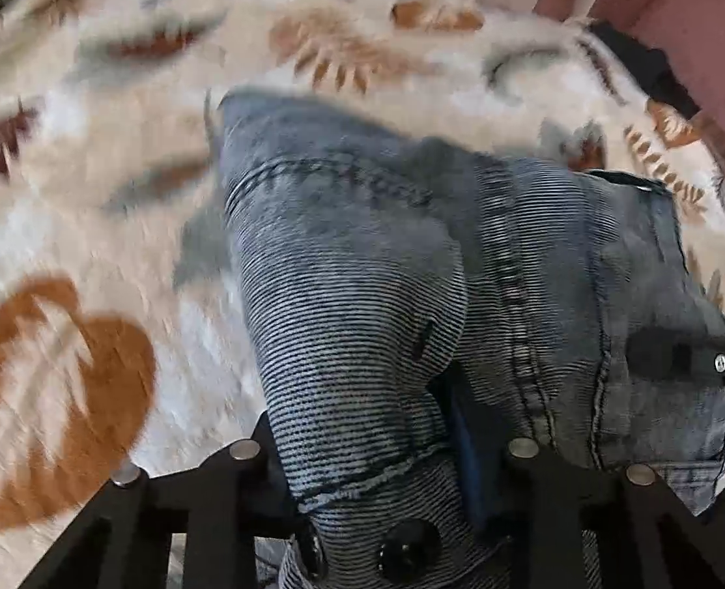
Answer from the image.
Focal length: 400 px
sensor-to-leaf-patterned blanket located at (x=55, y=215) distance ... 18 cm
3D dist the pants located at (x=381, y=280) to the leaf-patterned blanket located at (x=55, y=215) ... 21 cm
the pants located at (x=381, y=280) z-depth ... 10 cm
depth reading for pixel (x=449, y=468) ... 9 cm
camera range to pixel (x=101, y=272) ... 17 cm
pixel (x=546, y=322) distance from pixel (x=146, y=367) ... 17 cm
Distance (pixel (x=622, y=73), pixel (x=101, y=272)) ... 72 cm
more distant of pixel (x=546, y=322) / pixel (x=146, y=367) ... pixel (x=146, y=367)
